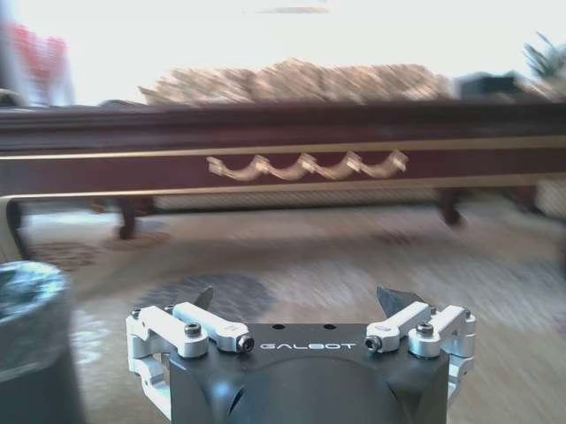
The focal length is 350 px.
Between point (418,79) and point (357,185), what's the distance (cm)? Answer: Around 201.9 centimeters.
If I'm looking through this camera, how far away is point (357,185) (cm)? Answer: Around 84.9 centimeters.
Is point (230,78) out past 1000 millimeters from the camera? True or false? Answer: True.
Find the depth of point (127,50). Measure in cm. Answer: Around 267.6 centimeters.
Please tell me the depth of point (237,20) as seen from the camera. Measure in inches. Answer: Around 104.4 inches.
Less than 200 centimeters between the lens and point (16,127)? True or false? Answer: True.
